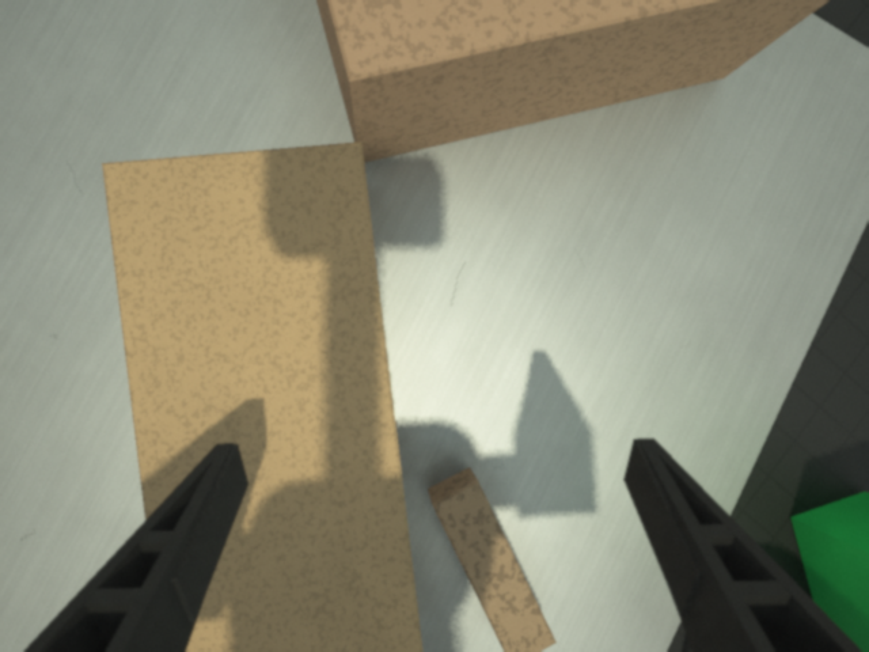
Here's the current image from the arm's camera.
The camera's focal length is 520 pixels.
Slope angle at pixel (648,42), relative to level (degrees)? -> Approx. 90 degrees.
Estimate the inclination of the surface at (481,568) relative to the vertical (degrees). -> Approx. 90 degrees.
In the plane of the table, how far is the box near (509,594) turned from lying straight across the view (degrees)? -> Approx. 64 degrees.
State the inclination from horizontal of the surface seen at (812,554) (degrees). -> Approx. 90 degrees.
